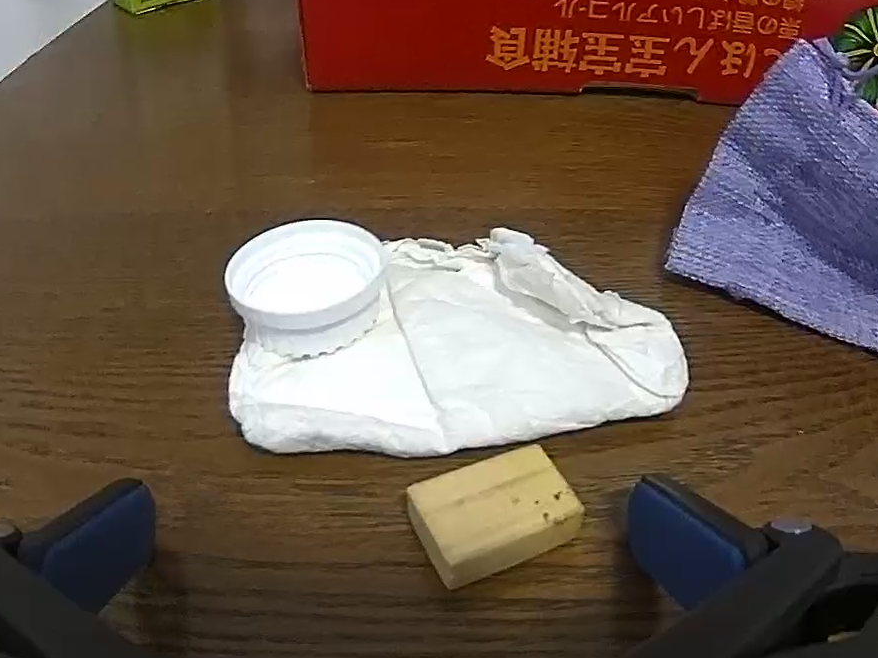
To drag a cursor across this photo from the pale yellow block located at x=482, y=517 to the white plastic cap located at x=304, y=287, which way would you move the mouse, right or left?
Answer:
left
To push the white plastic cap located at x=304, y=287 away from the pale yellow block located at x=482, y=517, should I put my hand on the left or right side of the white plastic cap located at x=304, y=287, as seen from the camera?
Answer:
right
